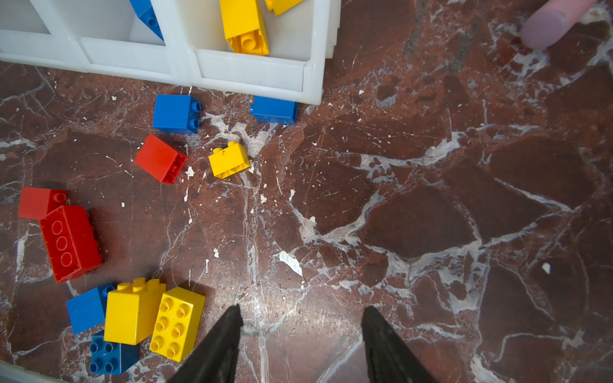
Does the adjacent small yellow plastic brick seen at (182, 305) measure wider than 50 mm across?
no
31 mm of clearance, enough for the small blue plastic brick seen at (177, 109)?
no
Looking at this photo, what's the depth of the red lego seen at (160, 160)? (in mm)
211 mm
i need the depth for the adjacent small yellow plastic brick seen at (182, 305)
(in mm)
192 mm
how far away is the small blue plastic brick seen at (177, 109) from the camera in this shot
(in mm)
212 mm
